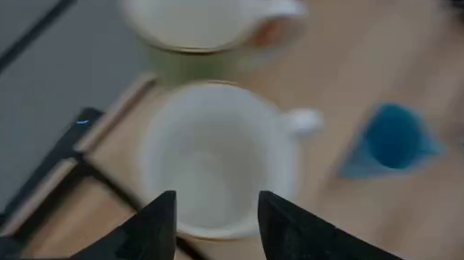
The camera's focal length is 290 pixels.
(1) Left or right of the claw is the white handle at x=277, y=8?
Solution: Right
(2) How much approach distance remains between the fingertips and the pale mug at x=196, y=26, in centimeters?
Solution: 10.9 centimeters
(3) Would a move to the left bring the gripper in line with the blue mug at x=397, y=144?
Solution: No
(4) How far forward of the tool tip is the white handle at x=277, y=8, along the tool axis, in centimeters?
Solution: 13.6 centimeters
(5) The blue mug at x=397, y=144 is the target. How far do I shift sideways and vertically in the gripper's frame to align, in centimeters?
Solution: Right by 25.5 centimeters, down by 6.1 centimeters
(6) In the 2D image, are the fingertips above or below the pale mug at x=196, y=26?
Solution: Below
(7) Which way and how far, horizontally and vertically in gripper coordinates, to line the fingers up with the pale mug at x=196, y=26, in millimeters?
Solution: Left by 10 millimeters, up by 70 millimeters
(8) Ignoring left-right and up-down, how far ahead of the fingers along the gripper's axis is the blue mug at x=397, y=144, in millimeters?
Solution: 270 millimeters
